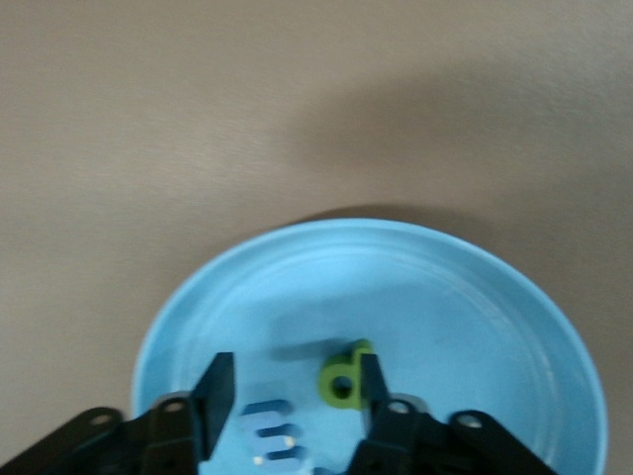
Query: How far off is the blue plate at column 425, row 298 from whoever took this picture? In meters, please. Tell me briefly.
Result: Approximately 0.167 m.
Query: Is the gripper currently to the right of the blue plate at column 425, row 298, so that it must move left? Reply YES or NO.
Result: NO
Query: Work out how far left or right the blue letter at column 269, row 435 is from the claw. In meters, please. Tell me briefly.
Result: Approximately 0.014 m to the left.
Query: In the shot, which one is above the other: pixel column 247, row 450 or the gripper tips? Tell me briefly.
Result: The gripper tips appear above pixel column 247, row 450 in the shot.
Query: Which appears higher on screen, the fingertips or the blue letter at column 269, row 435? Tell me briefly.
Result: The fingertips are higher in the camera image.
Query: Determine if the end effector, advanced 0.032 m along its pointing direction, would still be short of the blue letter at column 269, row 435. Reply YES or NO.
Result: NO
